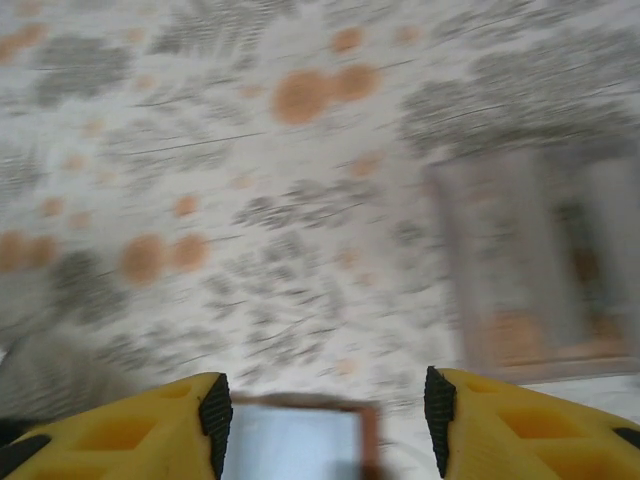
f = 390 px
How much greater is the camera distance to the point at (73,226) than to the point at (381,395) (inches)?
3.9 inches
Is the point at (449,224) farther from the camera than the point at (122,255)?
No
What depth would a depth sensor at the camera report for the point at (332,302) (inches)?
9.8 inches
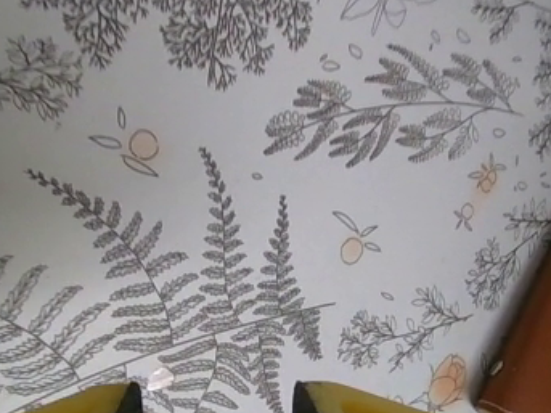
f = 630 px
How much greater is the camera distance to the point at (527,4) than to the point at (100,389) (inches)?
5.7 inches
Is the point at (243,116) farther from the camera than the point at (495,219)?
No
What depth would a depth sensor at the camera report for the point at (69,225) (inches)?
5.4 inches
